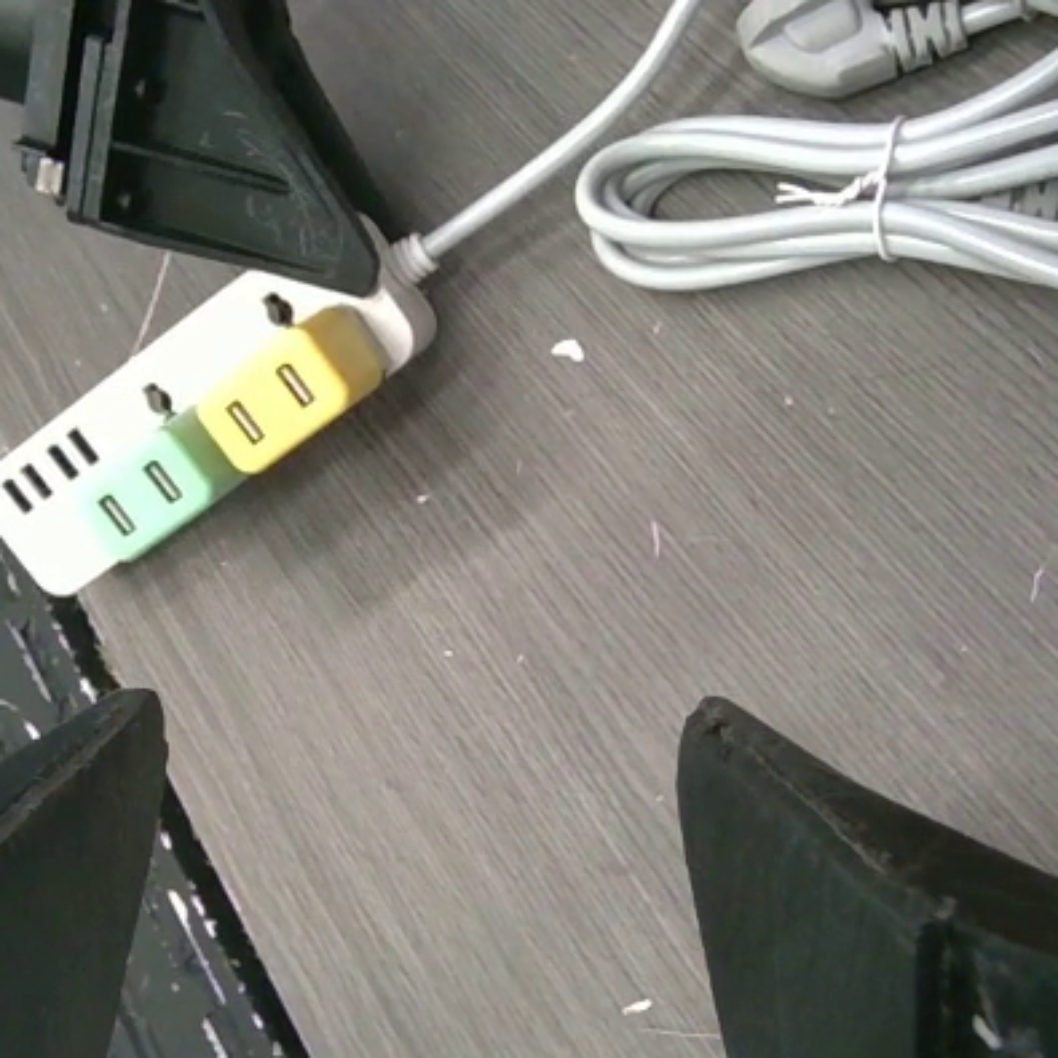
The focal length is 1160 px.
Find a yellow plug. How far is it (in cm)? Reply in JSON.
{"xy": [320, 365], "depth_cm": 32.1}
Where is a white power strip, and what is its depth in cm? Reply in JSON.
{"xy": [226, 330], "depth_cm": 33.8}
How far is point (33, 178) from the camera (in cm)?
31.8
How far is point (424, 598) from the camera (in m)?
0.353
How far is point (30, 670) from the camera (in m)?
0.427
